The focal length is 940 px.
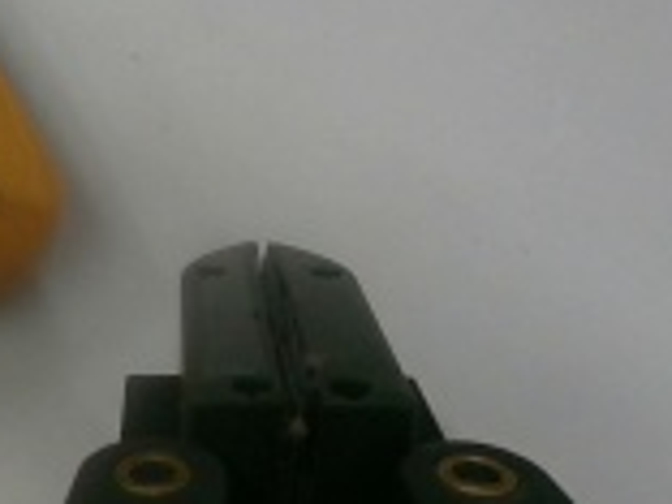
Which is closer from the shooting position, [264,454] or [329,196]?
[264,454]

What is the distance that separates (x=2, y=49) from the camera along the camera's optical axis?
16.3 cm

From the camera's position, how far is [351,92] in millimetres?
173

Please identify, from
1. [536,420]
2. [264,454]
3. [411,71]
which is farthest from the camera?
[411,71]

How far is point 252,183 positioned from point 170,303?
2.7 cm

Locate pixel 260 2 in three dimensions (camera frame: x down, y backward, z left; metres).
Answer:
(-0.048, -0.180, 0.015)

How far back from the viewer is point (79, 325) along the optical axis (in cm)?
14.0

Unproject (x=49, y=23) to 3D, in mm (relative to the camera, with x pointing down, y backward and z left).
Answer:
(-42, -169, 53)

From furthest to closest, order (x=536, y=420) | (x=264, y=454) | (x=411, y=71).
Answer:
(x=411, y=71)
(x=536, y=420)
(x=264, y=454)

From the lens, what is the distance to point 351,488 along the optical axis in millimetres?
76

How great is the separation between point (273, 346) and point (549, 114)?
0.109 meters

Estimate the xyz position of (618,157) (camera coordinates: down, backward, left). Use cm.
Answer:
(-1.6, -17.6, -4.8)

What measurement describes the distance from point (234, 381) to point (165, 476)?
0.039ft

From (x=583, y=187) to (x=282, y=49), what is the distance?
5.8 cm

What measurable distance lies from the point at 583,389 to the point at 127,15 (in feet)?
0.337

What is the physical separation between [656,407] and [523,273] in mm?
28

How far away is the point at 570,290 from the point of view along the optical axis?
160mm

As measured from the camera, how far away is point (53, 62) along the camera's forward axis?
0.164 metres

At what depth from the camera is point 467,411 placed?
145 mm

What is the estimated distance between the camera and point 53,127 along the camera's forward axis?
15.7 centimetres

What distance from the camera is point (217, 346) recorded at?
0.082 meters
